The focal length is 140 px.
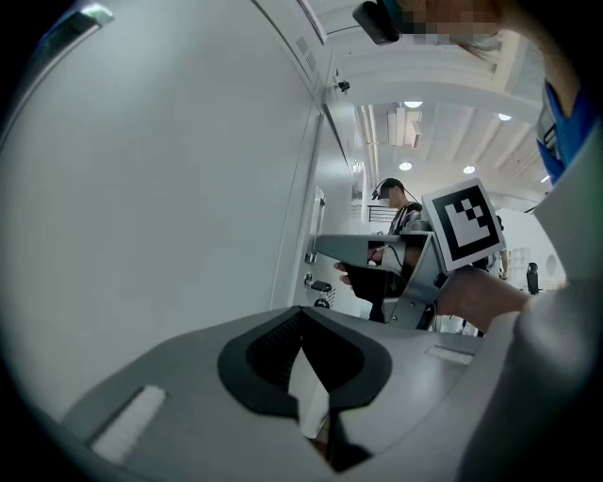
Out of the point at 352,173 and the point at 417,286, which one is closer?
the point at 417,286

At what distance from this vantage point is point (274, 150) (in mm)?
125

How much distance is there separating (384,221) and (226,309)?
6.38 meters

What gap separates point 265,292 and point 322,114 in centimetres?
30.6

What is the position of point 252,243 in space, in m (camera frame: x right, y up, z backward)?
(-0.041, -0.004, -0.117)

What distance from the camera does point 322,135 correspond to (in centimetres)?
21.8

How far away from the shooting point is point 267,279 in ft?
0.45

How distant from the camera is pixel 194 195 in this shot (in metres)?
0.07

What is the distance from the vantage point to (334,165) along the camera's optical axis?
27.7cm

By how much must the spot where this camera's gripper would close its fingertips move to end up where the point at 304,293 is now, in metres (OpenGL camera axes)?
(-0.003, -0.028, -0.094)

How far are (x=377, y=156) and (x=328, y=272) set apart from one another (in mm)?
5891

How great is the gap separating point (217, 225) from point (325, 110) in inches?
11.65

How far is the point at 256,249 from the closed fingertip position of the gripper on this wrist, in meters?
0.07

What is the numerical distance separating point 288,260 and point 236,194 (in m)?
0.10

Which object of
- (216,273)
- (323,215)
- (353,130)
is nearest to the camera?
(216,273)

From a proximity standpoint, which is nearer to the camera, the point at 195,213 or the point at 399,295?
the point at 195,213

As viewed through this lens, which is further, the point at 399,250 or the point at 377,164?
the point at 377,164

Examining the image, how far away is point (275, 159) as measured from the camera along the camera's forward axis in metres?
0.13

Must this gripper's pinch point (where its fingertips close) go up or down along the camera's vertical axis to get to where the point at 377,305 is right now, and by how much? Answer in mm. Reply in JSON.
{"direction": "down", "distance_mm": 41}

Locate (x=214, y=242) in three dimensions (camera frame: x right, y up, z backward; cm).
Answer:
(-5.8, -0.2, -8.6)

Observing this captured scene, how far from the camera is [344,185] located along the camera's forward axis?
36.2 centimetres

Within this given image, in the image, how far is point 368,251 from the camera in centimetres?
13.4

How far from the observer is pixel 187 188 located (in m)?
0.07

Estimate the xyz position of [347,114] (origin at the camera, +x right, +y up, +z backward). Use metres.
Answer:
(0.151, 0.415, -0.370)

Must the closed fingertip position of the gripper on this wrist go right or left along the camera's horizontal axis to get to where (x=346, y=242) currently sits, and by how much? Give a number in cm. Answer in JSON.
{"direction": "right", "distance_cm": 4.1}

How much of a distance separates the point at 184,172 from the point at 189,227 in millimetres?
32

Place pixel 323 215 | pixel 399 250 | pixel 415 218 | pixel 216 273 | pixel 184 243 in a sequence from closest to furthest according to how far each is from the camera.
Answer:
pixel 184 243, pixel 216 273, pixel 399 250, pixel 415 218, pixel 323 215
